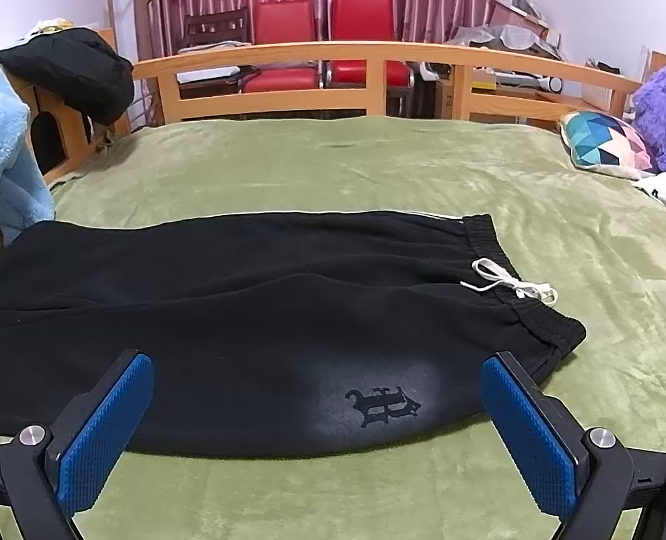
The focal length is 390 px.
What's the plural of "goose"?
Geese
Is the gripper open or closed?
The gripper is open.
The dark logo @ (382, 405) — depth?
14.7 inches
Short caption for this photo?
Black sweatpants on a green bedspread
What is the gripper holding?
It isn't holding anything.
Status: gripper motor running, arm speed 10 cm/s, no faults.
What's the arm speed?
The arm speed is 10 cm/s.
Is the camera more than 70 inches away from point (583, 200)?
no
